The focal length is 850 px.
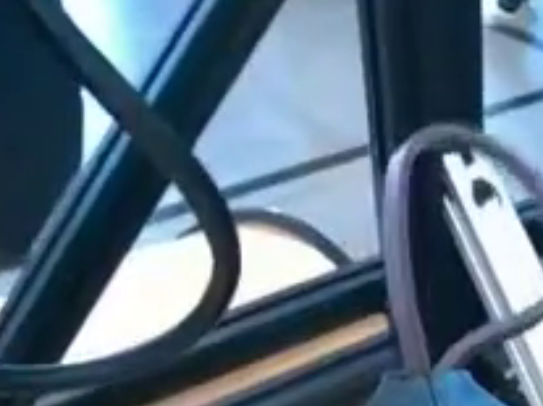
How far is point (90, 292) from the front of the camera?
0.909 feet

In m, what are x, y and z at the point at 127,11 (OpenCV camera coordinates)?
(-0.499, -0.669, 3.143)

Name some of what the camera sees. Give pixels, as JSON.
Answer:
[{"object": "dark brown rubber band", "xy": [457, 221]}]

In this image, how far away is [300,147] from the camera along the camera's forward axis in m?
2.216

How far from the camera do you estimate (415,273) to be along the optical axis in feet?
1.088

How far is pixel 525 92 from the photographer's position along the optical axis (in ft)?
8.079

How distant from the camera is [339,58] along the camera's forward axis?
2.675 meters

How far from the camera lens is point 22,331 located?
0.278m

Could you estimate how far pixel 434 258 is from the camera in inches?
12.84

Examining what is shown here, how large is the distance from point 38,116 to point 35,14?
2.0cm

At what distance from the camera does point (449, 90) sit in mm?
300

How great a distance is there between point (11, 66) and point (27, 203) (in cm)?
2.4

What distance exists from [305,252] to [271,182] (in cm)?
163.4

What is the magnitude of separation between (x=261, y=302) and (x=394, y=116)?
0.131 meters

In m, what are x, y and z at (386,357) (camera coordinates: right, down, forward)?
(0.049, 0.065, 0.350)
